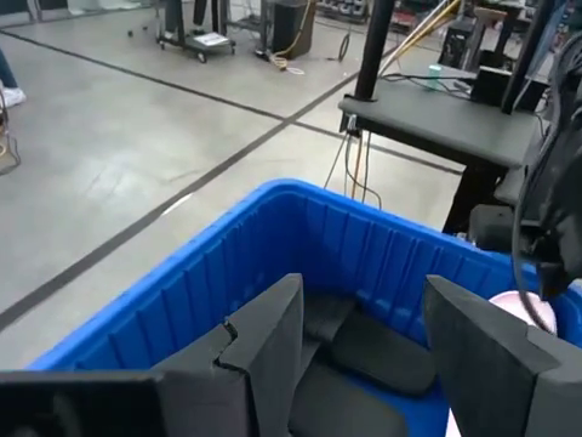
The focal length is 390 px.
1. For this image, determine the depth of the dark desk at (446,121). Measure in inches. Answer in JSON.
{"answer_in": 37.9}
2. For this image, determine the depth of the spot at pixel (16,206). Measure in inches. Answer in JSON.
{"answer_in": 89.0}
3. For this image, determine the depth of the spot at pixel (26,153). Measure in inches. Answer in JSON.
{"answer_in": 107.0}
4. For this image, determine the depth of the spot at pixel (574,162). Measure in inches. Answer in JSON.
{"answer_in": 10.2}
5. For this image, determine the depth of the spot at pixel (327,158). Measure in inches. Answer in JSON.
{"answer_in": 117.8}
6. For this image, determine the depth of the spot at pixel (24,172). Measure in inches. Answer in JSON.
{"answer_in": 99.8}
